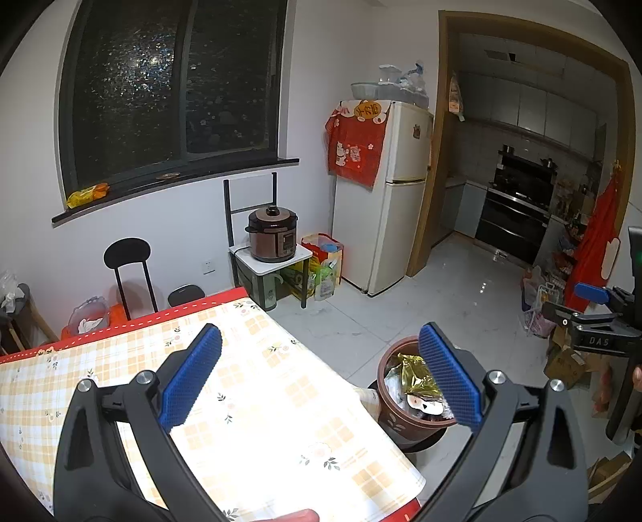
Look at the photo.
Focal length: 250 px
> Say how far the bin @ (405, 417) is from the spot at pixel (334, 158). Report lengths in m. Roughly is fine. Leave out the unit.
1.62
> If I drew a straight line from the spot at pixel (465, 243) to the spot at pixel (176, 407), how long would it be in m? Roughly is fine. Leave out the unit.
3.39
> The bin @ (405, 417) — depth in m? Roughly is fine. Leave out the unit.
0.39
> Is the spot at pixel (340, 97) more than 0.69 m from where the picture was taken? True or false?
True.
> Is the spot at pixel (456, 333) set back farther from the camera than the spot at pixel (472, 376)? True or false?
True.
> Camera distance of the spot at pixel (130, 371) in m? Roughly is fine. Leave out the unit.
0.38
